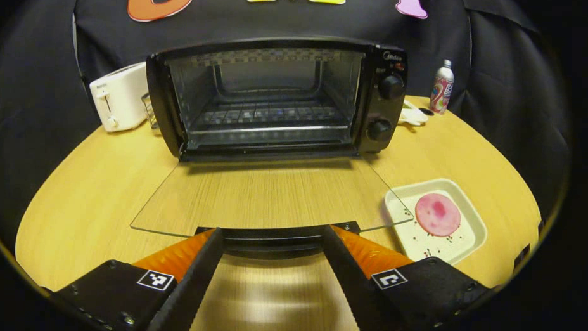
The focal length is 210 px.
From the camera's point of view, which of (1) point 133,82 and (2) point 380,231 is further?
(1) point 133,82

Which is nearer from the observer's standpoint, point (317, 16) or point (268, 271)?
point (268, 271)

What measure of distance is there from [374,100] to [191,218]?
26.9 cm

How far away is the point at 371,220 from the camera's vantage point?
0.21 meters

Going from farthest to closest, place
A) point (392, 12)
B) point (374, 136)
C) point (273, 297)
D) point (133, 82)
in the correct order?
1. point (392, 12)
2. point (133, 82)
3. point (374, 136)
4. point (273, 297)

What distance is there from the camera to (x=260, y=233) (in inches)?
6.20

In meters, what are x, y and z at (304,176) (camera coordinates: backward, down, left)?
(-0.269, 0.017, -0.014)

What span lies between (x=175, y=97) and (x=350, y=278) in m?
0.27

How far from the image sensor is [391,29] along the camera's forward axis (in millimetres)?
493

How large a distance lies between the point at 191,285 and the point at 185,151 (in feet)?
0.74

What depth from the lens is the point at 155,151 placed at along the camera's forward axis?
298 mm

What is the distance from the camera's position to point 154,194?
225mm

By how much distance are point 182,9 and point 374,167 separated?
2.304ft

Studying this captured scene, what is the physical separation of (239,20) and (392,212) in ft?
2.11

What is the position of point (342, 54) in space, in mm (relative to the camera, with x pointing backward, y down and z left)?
(-190, -139, -57)

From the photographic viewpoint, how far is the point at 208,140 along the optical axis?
0.27 m

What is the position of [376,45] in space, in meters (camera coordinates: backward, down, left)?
(-0.176, -0.148, -0.097)

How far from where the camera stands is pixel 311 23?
47.0 centimetres

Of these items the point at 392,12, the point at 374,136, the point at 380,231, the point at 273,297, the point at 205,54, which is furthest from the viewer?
the point at 392,12

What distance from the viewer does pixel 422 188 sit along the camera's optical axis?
0.24 meters

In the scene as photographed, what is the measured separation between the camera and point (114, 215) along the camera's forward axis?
0.18m

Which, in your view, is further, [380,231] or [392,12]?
[392,12]

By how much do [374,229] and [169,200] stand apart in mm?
250
